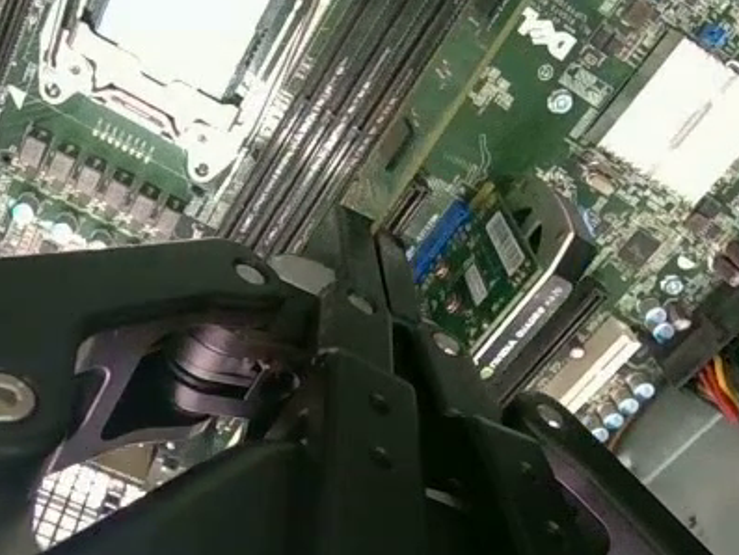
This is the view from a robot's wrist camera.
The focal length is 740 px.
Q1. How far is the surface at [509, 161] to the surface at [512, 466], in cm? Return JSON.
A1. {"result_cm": 18.2}

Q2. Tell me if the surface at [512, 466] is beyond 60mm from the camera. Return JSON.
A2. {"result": true}

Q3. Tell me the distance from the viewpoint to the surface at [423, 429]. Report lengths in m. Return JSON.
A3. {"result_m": 0.114}

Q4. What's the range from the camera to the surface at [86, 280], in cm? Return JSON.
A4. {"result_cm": 9.3}

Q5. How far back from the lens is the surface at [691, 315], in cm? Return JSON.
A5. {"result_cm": 29.6}

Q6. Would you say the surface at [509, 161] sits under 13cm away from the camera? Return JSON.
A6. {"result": false}

